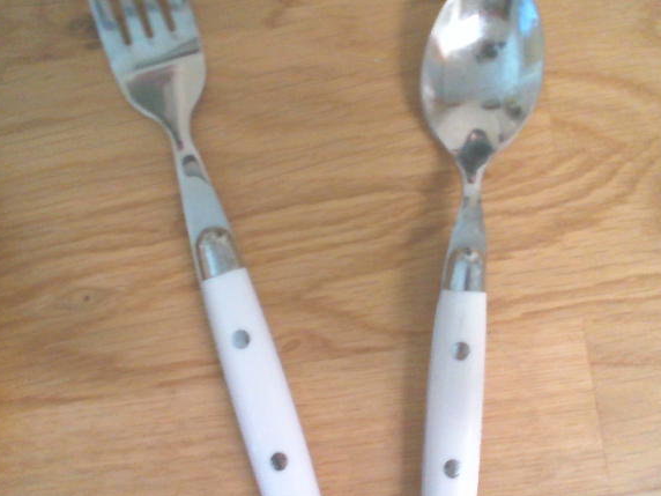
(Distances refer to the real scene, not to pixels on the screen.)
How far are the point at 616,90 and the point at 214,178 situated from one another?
12.2 cm

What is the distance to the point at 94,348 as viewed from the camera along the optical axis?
7.95 inches

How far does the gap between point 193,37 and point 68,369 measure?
0.338 ft

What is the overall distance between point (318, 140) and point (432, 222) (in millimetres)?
42

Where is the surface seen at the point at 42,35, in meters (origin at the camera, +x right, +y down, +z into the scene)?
(-0.084, -0.062, 0.207)

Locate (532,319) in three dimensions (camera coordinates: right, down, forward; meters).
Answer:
(0.059, 0.021, 0.206)

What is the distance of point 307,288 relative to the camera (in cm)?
20.5

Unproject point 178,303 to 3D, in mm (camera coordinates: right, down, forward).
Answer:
(-44, 16, 203)

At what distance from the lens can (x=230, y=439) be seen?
0.661ft

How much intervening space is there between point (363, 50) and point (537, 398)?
11.4 cm

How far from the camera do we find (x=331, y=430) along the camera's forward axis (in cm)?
20.2

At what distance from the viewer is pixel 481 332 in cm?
19.1

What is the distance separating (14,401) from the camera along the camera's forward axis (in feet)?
0.657

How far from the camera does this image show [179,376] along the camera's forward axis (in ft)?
0.663

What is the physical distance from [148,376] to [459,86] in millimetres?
122

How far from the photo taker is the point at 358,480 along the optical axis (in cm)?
20.2

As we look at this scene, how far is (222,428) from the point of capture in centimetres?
20.2

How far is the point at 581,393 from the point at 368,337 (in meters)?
0.064
